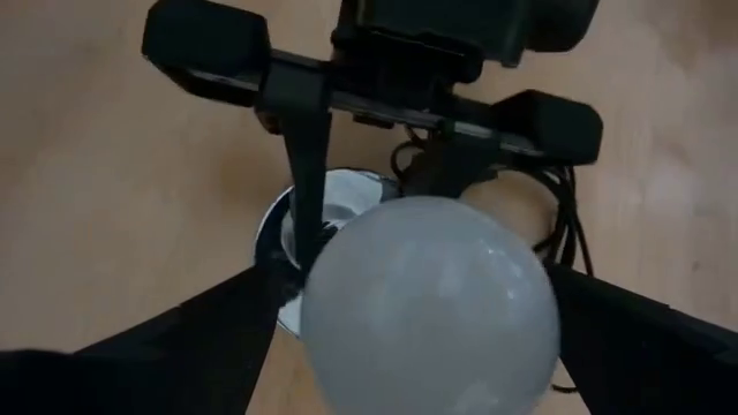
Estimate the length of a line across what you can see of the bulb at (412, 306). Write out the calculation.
Real size ≈ 6.1 cm
Edges: (302, 306), (555, 306)
Size in pixels = 555 − 302 = 253 px
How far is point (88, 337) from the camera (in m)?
0.17
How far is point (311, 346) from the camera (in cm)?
9.3
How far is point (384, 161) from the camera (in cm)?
24.3
